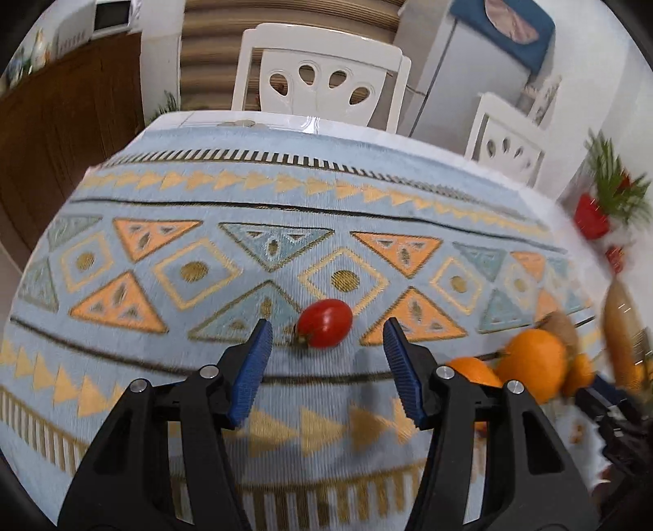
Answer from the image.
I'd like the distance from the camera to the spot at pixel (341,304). 135 mm
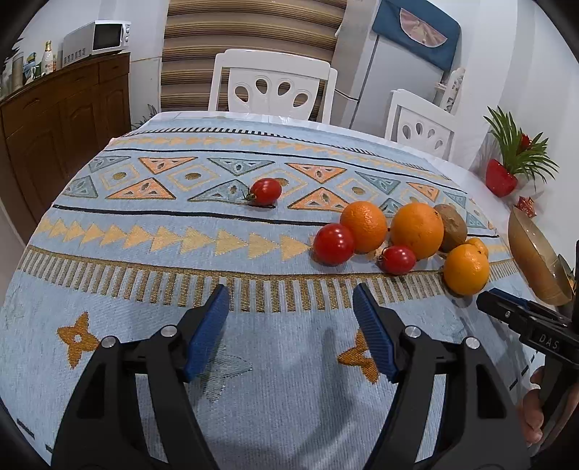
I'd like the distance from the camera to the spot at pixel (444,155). 710 mm
